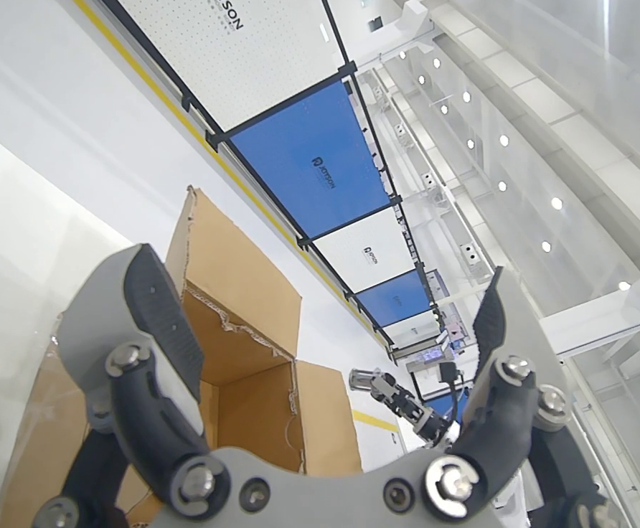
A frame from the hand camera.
**How much greater is the camera distance to the surface at (284,302) than to the box @ (247,341)?
a) 39 mm
b) 83 mm
c) 175 mm
d) 19 mm**
b

**Identify the one closer to the camera: the surface at (377,294) or the surface at (75,184).
a) the surface at (377,294)
b) the surface at (75,184)**
b

**Does the surface at (212,318) or the surface at (286,330) sit farther from the camera?
a) the surface at (286,330)
b) the surface at (212,318)**
a

**Estimate the distance that separates the surface at (75,184) and the box @ (247,341).
a) 1128 mm
b) 2797 mm
c) 1776 mm
d) 4406 mm**
a

**How far into the scene is the surface at (69,206), counting from the camera?
a) 1410 mm
b) 817 mm
c) 473 mm
d) 2434 mm**
c

**Depth reading at the surface at (473,86)?
a) 4804 mm
b) 8228 mm**
b

**what is distance between the surface at (286,330) and the surface at (284,302)
a) 143 mm
b) 83 mm
c) 48 mm**
c

